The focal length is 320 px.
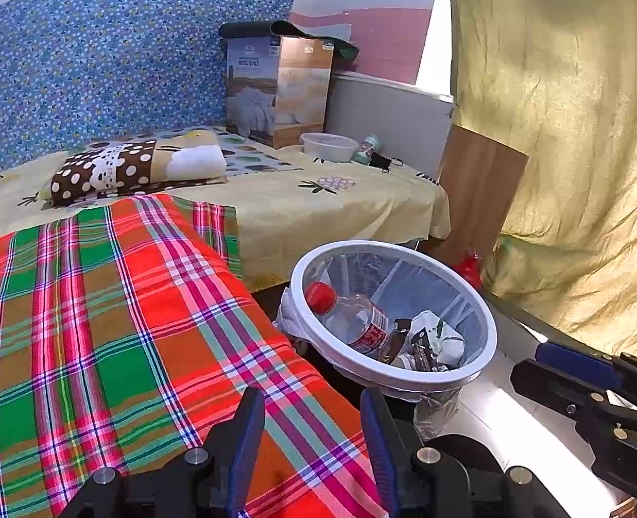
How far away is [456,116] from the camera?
994mm

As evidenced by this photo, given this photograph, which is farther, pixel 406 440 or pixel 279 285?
pixel 279 285

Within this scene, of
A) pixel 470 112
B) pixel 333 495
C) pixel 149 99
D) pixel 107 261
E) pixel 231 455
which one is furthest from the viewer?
pixel 149 99

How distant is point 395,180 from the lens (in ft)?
3.446

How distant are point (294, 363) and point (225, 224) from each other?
0.419 m

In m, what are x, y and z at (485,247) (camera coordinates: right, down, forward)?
(0.592, -0.062, 1.025)

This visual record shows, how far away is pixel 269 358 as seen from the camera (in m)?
0.231

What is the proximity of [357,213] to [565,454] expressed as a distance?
3.407 ft

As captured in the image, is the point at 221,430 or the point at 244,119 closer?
the point at 221,430

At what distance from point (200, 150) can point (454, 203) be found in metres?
0.859

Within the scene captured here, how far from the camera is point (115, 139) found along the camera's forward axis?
111.7cm

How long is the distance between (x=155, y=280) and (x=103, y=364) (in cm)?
10.6

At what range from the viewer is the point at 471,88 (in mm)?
941

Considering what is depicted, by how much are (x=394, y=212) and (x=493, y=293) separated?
504 millimetres

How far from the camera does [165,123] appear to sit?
1.264 metres

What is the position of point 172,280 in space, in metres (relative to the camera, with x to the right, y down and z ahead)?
(-0.143, 0.017, 0.288)

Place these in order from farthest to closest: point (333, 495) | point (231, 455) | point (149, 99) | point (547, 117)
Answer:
point (149, 99) → point (547, 117) → point (333, 495) → point (231, 455)

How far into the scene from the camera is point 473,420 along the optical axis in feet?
2.523

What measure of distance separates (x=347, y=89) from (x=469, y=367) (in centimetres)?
135.1

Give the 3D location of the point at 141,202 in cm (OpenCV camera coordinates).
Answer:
(-27.0, -9.7, 43.2)

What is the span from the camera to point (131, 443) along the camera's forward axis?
14.9cm

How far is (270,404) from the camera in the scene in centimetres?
19.7

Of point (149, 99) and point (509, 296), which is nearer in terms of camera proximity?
point (509, 296)
